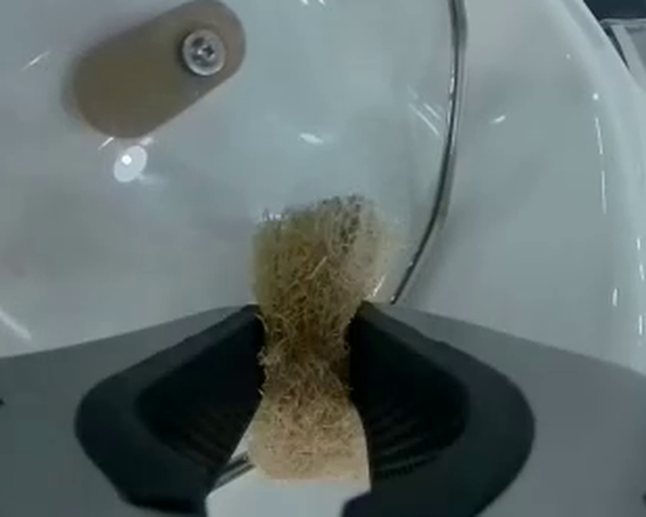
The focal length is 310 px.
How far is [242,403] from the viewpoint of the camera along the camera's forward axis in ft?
0.370

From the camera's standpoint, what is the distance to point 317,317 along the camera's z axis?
0.106 metres

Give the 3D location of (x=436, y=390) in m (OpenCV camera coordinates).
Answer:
(0.027, 0.033, 0.077)

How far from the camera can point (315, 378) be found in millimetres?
110

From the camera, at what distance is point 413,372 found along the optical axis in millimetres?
87

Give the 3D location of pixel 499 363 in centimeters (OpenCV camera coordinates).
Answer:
(4.1, 2.7, 7.4)

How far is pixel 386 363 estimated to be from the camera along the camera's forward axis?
9.9 centimetres

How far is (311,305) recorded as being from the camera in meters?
0.106

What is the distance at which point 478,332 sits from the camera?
0.295ft

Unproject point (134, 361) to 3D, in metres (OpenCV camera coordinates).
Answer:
(-0.043, 0.027, 0.071)

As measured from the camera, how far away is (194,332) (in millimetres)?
92

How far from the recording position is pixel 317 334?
0.107m
